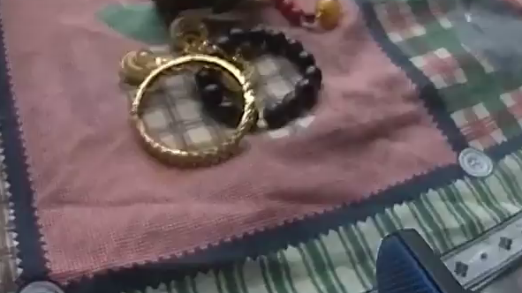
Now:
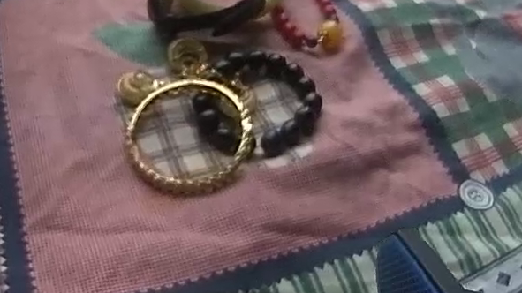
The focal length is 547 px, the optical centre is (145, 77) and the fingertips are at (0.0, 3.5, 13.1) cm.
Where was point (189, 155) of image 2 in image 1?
[194, 128]
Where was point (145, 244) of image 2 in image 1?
[154, 215]
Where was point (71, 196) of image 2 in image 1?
[80, 171]
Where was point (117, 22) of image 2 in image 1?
[120, 3]
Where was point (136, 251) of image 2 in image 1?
[145, 221]
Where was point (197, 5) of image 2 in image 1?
out of view
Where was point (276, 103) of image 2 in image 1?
[276, 77]
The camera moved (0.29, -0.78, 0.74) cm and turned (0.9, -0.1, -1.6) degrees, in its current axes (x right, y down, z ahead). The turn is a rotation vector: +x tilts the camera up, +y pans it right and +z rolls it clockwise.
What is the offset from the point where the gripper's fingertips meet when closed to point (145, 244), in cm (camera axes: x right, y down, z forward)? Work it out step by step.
Same point in image 1: (154, 215)
Lens distortion: too large to triangulate
Depth ≈ 24.5 cm
Right of the camera ≈ 0.0 cm
Down from the camera ≈ 7.8 cm
From the fingertips = (right, down, depth) − fingertips = (0.0, 7.8, 24.5) − (0.0, 3.5, 13.1) = (0.0, 4.3, 11.4) cm
Between the fingers? no
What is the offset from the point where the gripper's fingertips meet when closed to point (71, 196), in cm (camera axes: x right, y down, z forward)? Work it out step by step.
Same point in image 1: (80, 171)
Lens distortion: small
Corrected for the turn = (80, 171) rotated by (-0.9, 0.1, 1.6) degrees = (78, 178)
Parallax in y = 178 − 196 = -18 px
Pixels from centre = 178 − 77 = 101 px
Depth = (focal length × move down − pixels from centre × move ahead) ÷ parallax = (547 × (-0.78) − 101 × 0.74) ÷ (-18) = (-426.66 − 74.74) ÷ (-18) = -501.4 ÷ (-18) = 27.9 cm
Right of the camera ≈ -3.9 cm
Down from the camera ≈ 6.2 cm
From the fingertips = (right, down, depth) − fingertips = (-3.9, 6.2, 27.9) − (0.0, 3.5, 13.1) = (-3.9, 2.7, 14.8) cm
Between the fingers? no
